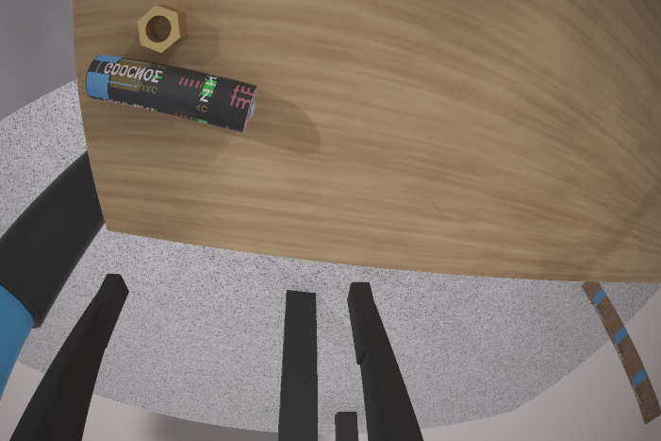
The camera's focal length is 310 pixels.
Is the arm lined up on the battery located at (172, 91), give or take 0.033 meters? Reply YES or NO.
NO.

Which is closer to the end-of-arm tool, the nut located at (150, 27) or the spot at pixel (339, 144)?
The spot at pixel (339, 144).

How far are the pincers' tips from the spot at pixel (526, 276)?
Around 0.204 meters.

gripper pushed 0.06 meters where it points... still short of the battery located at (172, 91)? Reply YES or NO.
NO.

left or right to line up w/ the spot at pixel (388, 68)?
Right.

